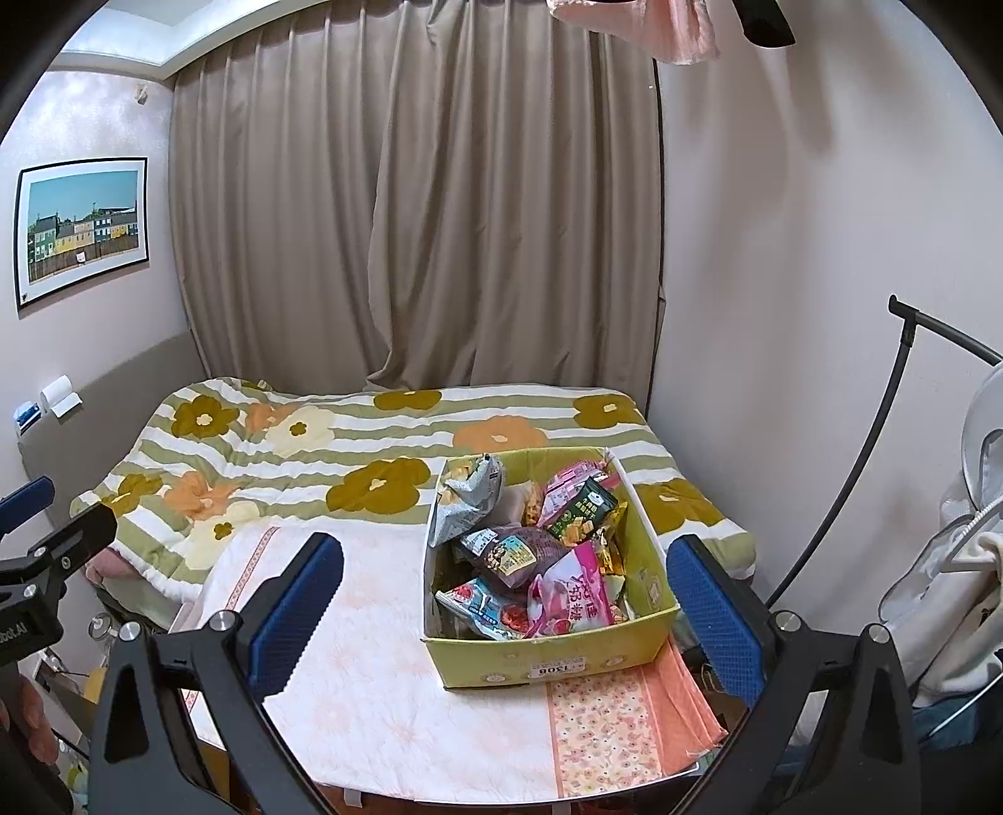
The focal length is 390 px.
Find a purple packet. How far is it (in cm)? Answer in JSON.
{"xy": [514, 554], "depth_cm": 37.2}
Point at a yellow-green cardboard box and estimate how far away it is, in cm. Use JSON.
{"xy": [552, 657], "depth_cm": 31.5}
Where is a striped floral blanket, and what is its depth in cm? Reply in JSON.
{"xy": [351, 452], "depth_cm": 115.1}
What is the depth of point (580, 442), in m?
1.17
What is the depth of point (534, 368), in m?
1.65
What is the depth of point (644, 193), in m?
1.24
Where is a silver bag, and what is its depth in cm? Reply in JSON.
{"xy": [467, 501], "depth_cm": 41.6}
